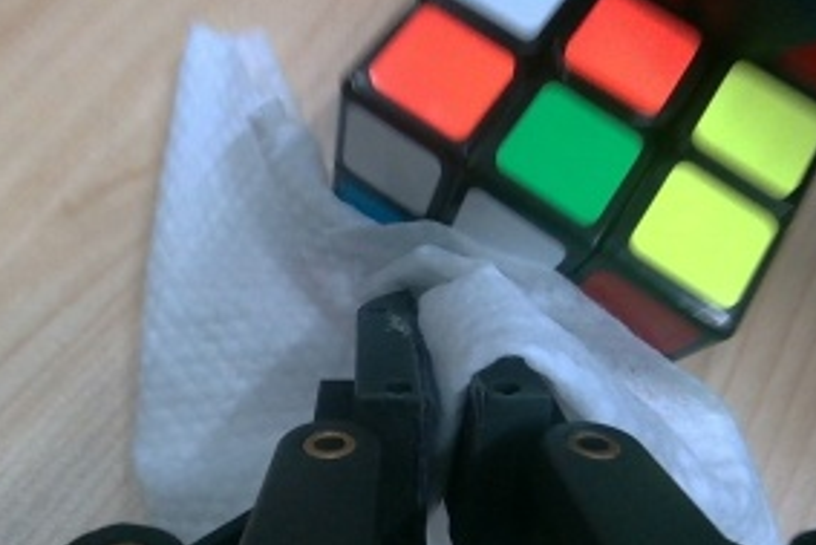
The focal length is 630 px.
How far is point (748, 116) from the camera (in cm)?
8.1
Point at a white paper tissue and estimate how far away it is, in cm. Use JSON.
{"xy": [269, 260], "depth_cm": 11.8}
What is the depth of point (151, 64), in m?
0.142
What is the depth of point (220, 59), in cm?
13.8
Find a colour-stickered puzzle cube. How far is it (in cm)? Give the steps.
Pixel: (563, 125)
Opposite edges: (400, 20), (794, 204)
Span in pixels = √((794 - 400)² + (204 - 20)²) = 435 px
True span ≈ 5.6 cm
Depth = focal length · true span / span in pixels = 630 · 5.6 / 435 = 8.1 cm
